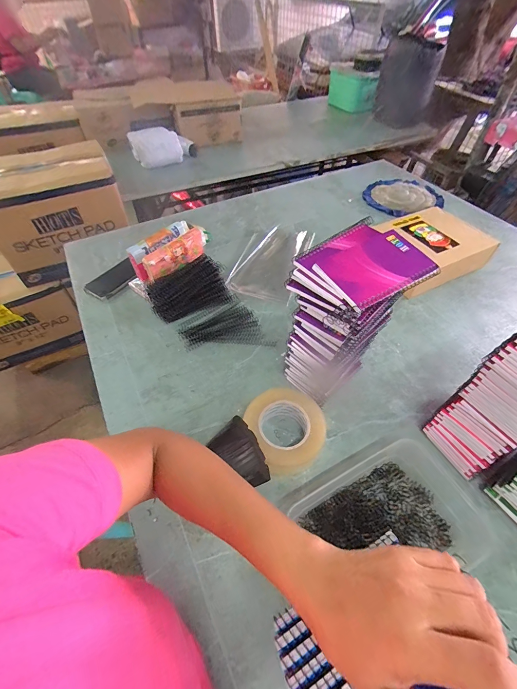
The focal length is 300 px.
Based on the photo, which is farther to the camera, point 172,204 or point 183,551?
point 172,204

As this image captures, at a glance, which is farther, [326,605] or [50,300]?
[50,300]

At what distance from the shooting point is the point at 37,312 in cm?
147.6

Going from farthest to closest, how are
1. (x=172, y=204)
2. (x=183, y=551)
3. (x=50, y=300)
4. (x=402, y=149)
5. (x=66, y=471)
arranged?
1. (x=402, y=149)
2. (x=172, y=204)
3. (x=50, y=300)
4. (x=183, y=551)
5. (x=66, y=471)

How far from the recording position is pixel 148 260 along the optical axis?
2.155 feet

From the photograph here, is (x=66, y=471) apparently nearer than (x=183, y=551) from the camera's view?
Yes

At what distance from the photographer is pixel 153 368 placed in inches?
24.36

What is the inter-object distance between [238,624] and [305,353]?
0.380 m

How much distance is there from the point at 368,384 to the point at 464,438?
0.171 meters

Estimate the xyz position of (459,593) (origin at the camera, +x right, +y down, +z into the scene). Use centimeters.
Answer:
(11.6, 14.3, 17.5)

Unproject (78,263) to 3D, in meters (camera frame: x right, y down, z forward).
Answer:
(-0.486, -0.220, 0.821)

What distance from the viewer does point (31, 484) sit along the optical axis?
0.666 ft

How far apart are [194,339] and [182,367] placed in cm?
7.0

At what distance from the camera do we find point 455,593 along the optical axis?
17.5cm

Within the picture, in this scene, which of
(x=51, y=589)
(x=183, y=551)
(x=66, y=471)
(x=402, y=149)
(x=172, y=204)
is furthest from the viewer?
(x=402, y=149)

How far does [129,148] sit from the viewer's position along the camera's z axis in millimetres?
1706

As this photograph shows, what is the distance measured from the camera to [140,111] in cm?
182.5

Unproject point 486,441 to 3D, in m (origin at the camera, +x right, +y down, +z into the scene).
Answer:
(0.328, 0.139, 0.436)

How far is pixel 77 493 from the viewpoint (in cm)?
22.5

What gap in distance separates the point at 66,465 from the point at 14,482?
0.118ft

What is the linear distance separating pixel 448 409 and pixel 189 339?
0.490 m

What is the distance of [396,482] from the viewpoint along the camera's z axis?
18.19 inches

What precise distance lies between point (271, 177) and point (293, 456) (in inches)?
68.09
